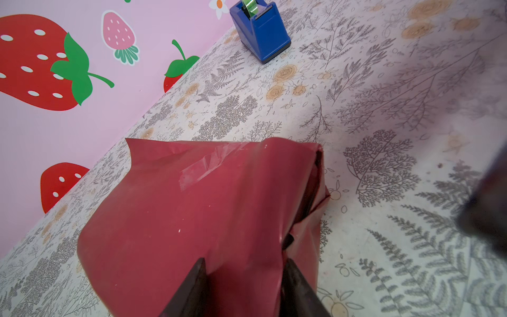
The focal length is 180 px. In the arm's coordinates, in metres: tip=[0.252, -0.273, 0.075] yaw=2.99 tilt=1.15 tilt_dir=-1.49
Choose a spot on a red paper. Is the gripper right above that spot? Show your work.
Red paper: pixel (208, 199)
Where the gripper would land: (244, 268)
Gap right in the image ≈ -0.023 m
Gap up in the image ≈ 0.039 m
Image right, in the arm's axes = (cos(yaw), sin(yaw)) = (cos(2.99), sin(2.99)) = (-0.989, 0.151)
Image up, in the arm's axes = (-sin(yaw), cos(yaw)) = (-0.151, -0.989)
Move = gap right · image right + gap up · image up = -0.023 · (-0.989, 0.151) + 0.039 · (-0.151, -0.989) = (0.017, -0.042) m
New position = tip + move = (0.252, -0.273) + (0.017, -0.042) = (0.269, -0.315) m
Distance to move = √(0.017² + (-0.042)²) = 0.045 m
Lined up (within 0.02 m)? 0.045 ≥ 0.02, so no
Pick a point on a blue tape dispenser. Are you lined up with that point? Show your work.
Blue tape dispenser: pixel (257, 21)
Where the gripper would land: (244, 268)
Gap right in the image ≈ 0.022 m
Gap up in the image ≈ 0.335 m
Image right, in the arm's axes = (cos(yaw), sin(yaw)) = (cos(2.99), sin(2.99)) = (-0.989, 0.151)
Image up, in the arm's axes = (-sin(yaw), cos(yaw)) = (-0.151, -0.989)
Move = gap right · image right + gap up · image up = 0.022 · (-0.989, 0.151) + 0.335 · (-0.151, -0.989) = (-0.072, -0.328) m
New position = tip + move = (0.252, -0.273) + (-0.072, -0.328) = (0.180, -0.601) m
Distance to move = √((-0.072)² + (-0.328)²) = 0.336 m
Lined up (within 0.02 m)? 0.336 ≥ 0.02, so no
